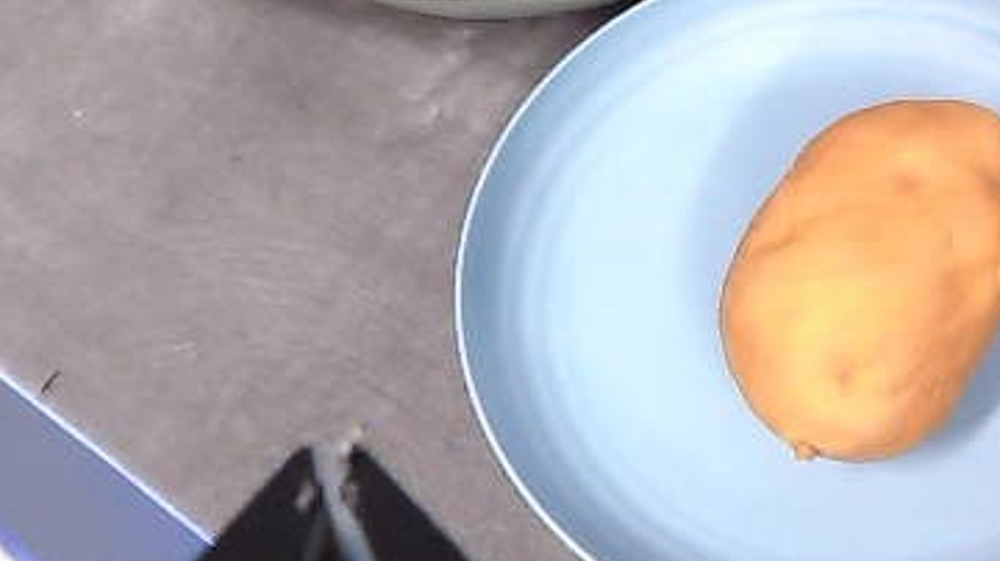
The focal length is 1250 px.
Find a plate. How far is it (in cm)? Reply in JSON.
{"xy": [979, 545], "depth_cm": 30.8}
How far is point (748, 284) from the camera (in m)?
0.306
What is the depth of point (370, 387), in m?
0.389
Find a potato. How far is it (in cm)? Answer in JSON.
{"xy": [873, 270], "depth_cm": 28.7}
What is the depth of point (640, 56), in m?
0.382
